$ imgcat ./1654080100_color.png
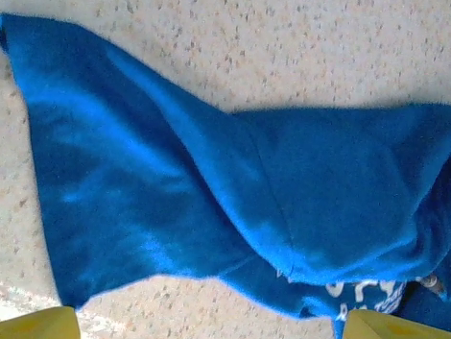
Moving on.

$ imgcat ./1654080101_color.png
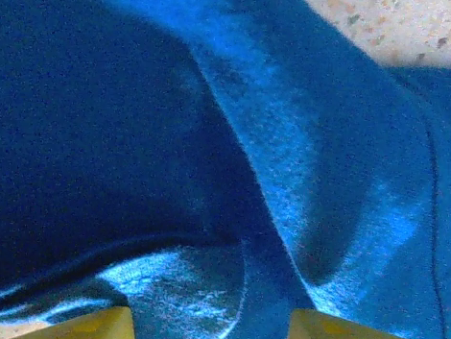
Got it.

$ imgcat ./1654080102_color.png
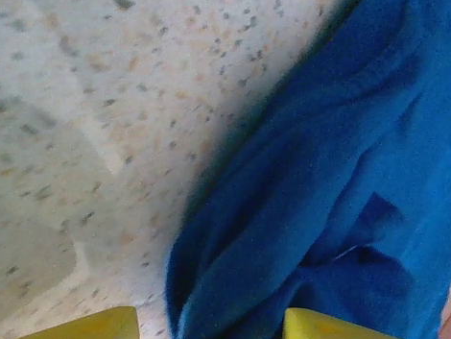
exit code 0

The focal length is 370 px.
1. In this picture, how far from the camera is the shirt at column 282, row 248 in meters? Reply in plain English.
The camera is 0.109 m from the shirt at column 282, row 248.
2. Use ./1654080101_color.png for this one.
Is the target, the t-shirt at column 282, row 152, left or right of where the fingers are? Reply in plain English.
For the t-shirt at column 282, row 152, it's right.
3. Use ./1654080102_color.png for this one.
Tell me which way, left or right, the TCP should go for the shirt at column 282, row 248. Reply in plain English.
Looks like right.
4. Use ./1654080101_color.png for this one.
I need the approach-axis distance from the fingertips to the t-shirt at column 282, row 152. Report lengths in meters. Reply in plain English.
Around 0.013 m forward.
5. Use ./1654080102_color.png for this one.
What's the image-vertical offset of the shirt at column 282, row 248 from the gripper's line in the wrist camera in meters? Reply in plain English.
You need 0.008 m up.
